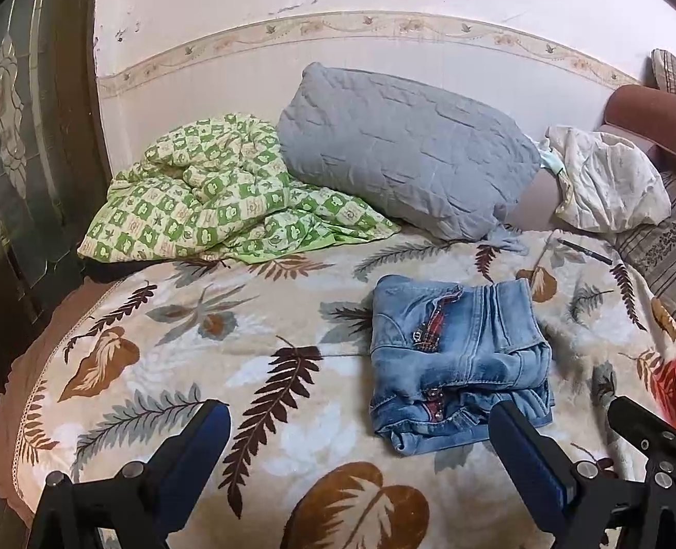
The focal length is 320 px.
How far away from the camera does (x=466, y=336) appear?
0.32m

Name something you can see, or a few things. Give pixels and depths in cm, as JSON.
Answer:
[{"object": "grey pillow", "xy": [404, 149], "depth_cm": 61.1}, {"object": "white pillow", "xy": [611, 180], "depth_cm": 58.1}, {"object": "green checked quilt", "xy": [204, 196], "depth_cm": 61.0}, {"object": "blue denim pants", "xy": [456, 361], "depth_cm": 26.1}, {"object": "dark pen", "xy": [585, 250], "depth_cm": 59.7}, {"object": "leaf-patterned blanket", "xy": [256, 371], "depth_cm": 35.7}]

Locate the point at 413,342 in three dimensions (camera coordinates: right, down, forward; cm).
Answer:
(7.8, 6.9, 31.4)

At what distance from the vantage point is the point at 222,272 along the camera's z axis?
552 mm

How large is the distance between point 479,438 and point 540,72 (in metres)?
1.12

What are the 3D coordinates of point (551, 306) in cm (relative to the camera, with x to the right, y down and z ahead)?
(35.1, 4.4, 43.6)

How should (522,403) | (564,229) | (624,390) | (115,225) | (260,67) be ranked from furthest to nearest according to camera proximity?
1. (260,67)
2. (564,229)
3. (115,225)
4. (624,390)
5. (522,403)

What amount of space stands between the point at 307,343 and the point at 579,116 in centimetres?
118.2

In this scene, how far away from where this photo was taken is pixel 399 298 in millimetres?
378

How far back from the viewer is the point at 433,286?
39.3 cm

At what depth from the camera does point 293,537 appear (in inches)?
7.75

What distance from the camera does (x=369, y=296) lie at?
0.49 m

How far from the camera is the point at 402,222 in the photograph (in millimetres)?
696

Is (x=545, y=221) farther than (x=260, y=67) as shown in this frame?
No

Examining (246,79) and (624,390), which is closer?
(624,390)

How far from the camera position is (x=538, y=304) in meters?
0.44

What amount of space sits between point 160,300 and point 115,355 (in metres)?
0.16

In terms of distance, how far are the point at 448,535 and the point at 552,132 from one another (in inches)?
40.60
